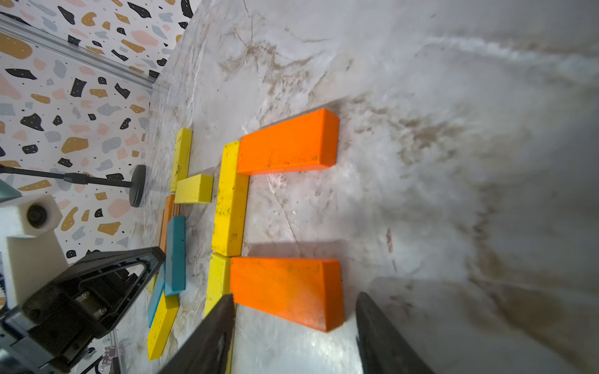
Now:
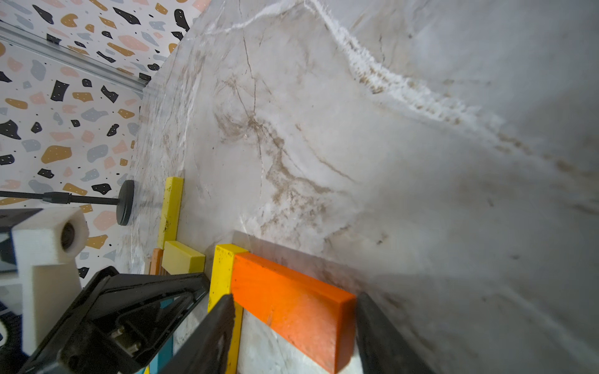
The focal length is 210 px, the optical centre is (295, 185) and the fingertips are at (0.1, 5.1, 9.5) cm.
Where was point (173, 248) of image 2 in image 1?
[184, 183]
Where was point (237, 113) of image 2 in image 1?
[237, 50]
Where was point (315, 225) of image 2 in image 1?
[302, 89]
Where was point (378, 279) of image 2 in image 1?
[348, 93]
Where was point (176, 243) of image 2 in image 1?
[187, 179]
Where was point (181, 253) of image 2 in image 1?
[191, 183]
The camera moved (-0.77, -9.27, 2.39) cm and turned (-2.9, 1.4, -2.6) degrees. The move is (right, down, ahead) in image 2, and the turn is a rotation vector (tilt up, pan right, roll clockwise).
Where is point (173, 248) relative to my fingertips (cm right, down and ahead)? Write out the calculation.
Match in image 1: (184, 183)
Lens distortion: small
Corrected for the turn = (184, 183) rotated by (2.9, -1.4, 2.6) degrees = (178, 167)
Parallax in y = 167 - 248 = -81 px
Pixels from centre = 167 - 185 = -18 px
Depth = (focal length * move down - pixels from centre * move ahead) / parallax = (210 * (-9.27) - (-18) * 2.39) / (-81) = (-1946.7 - (-43.02)) / (-81) = -1903.68 / (-81) = 23.5 cm
Right of the camera ≈ -13.6 cm
Down from the camera ≈ 6.6 cm
From the fingertips = (right, down, depth) - fingertips = (-13.6, 6.6, 23.5) - (0.1, 5.1, 9.5) = (-13.7, 1.5, 14.0) cm
Between the fingers? no
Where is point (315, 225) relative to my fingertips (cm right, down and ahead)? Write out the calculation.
Match in image 1: (302, 89)
Lens distortion: small
Corrected for the turn = (302, 89) rotated by (2.9, -1.4, 2.6) degrees = (302, 76)
Parallax in y = 76 - 225 = -149 px
Pixels from centre = 76 - 185 = -109 px
Depth = (focal length * move down - pixels from centre * move ahead) / parallax = (210 * (-9.27) - (-109) * 2.39) / (-149) = (-1946.7 - (-260.51)) / (-149) = -1686.19 / (-149) = 11.3 cm
Right of the camera ≈ 1.1 cm
Down from the camera ≈ 2.0 cm
From the fingertips = (right, down, depth) - fingertips = (1.1, 2.0, 11.3) - (0.1, 5.1, 9.5) = (1.0, -3.1, 1.8) cm
Between the fingers? no
